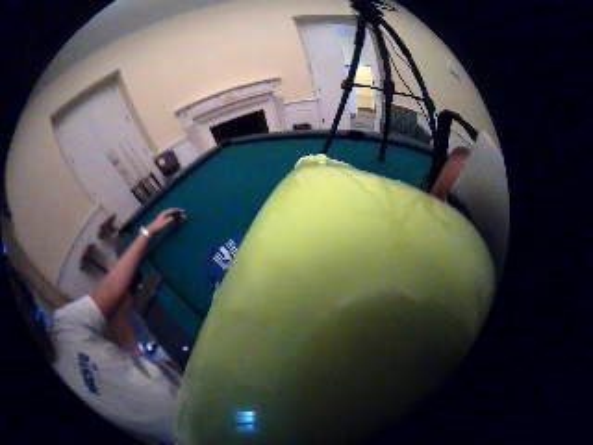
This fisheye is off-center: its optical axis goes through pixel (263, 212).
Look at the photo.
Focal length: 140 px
Q1. The point at column 167, row 227 — depth? Reply in plain English.
A1. The point at column 167, row 227 lies at roughly 0.605m from the camera.

Q2. What is the distance between the camera and the point at column 162, row 214? Reply in plain English.
A2. Relative to the camera, the point at column 162, row 214 sits at a depth of 0.514m.

Q3. What's the distance to the point at column 173, row 214 from the camera position? Reply in plain English.
A3. The point at column 173, row 214 appears at a camera distance of 0.553m.

Q4. Measure how far the point at column 162, row 214 and the point at column 167, row 227 are from each other. Reply in plain English.
A4. The point at column 162, row 214 and the point at column 167, row 227 are 0.119m apart.

